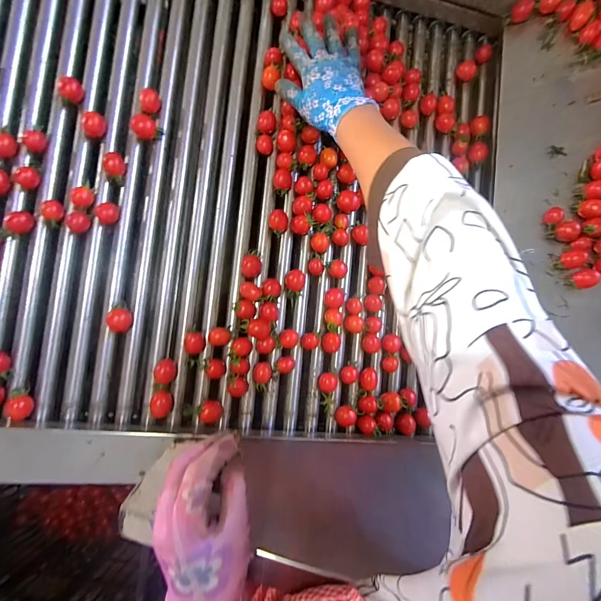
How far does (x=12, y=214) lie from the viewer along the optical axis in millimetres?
372

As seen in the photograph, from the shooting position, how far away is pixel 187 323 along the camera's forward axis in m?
0.42

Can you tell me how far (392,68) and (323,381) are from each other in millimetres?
475

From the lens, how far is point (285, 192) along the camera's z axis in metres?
0.45

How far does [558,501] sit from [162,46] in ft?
2.04

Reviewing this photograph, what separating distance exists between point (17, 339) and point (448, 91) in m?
0.73

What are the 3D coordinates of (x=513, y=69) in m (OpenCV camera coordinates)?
(0.328, -0.355, 0.476)

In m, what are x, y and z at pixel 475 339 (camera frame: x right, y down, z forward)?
(0.111, 0.025, 0.196)

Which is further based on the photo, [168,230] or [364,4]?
[364,4]

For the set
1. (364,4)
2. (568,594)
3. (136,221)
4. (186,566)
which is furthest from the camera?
(364,4)

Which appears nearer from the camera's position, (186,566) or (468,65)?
(186,566)

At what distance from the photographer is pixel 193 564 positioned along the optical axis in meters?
0.22

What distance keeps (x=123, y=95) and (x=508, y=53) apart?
0.58 metres

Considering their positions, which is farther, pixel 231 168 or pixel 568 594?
pixel 231 168

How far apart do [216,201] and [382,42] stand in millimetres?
357

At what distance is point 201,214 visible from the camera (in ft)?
1.44

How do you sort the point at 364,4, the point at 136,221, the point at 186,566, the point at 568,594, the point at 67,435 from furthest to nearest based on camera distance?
the point at 364,4, the point at 136,221, the point at 67,435, the point at 186,566, the point at 568,594

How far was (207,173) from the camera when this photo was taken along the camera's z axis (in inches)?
17.40

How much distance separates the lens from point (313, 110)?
1.303 feet

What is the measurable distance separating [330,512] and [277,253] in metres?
0.33

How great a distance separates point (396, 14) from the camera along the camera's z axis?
1.680 ft

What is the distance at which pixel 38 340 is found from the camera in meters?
0.38

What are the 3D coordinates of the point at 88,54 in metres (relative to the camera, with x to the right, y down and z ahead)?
(-0.284, -0.330, 0.416)
